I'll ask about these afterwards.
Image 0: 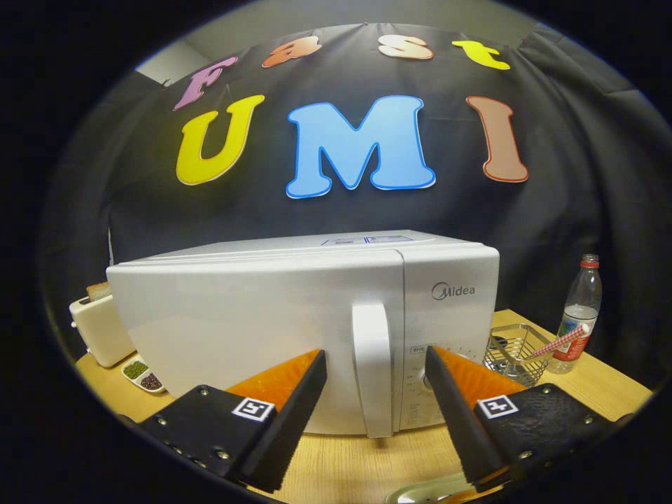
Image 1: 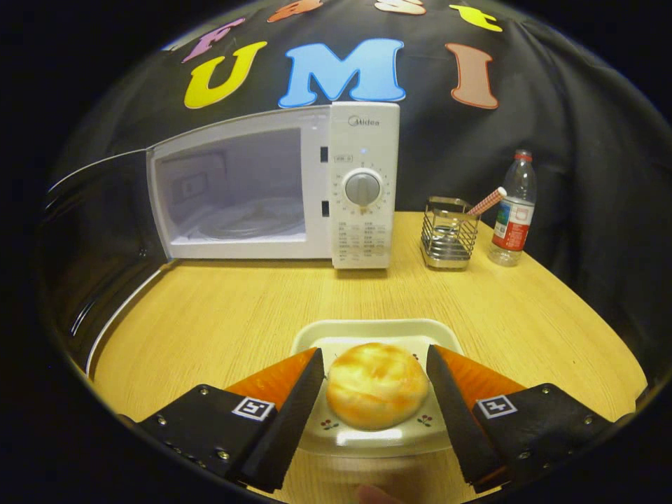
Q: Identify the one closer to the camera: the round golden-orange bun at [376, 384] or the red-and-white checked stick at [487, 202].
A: The round golden-orange bun
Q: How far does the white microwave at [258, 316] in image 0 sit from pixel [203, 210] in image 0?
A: ~54.0 cm
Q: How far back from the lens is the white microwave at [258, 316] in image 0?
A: ~13.9 cm
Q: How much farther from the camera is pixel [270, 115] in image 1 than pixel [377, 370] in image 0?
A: 10.9 cm
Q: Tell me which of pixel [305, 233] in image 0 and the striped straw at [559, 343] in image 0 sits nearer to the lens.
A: The striped straw at [559, 343] in image 0
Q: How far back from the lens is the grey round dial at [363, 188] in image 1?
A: ~24.3 cm
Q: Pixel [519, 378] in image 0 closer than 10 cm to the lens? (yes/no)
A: No
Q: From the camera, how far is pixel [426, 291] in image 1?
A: ~26.8 cm
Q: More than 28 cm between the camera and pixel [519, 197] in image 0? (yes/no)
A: Yes
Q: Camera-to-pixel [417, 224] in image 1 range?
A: ~49.1 cm
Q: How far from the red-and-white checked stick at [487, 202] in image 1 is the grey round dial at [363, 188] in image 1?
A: ~16.1 cm
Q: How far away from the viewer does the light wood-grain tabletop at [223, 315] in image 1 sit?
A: ~25.2 cm
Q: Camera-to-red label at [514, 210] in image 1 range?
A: ~26.3 cm
